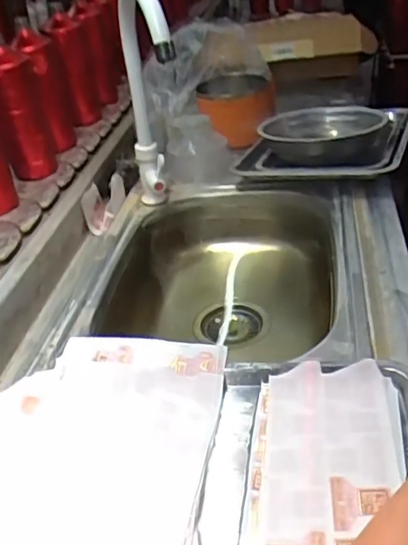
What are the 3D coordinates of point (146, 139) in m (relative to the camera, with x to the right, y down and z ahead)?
(-0.086, -0.200, 0.897)

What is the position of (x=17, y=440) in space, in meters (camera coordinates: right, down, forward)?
(-0.170, 0.154, 0.514)

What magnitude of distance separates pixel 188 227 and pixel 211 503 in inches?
23.93

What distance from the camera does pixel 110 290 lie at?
0.781 m

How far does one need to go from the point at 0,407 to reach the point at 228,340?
322 mm

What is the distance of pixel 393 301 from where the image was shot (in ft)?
2.057

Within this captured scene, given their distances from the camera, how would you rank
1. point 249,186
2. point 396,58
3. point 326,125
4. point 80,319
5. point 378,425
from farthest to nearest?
point 396,58 > point 326,125 > point 249,186 > point 80,319 > point 378,425

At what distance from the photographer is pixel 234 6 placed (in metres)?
2.101

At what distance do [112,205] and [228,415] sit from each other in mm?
543

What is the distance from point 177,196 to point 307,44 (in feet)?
2.076

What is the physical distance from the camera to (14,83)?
96.5 cm

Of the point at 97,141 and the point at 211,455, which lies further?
the point at 97,141

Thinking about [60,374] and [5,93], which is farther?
[5,93]

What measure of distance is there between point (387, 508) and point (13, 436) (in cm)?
37.5

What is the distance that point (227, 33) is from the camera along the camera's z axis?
3.875ft

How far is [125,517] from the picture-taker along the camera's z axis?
44.0 centimetres

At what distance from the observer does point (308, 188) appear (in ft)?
2.943

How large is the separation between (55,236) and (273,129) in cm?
41.8

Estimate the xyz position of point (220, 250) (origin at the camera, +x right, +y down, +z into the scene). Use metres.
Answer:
(0.026, -0.032, 0.880)

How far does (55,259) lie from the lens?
810 mm

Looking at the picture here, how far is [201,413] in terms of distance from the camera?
0.519 m

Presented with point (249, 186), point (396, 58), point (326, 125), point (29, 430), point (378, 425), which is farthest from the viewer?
point (396, 58)

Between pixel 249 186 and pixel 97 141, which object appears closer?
pixel 249 186
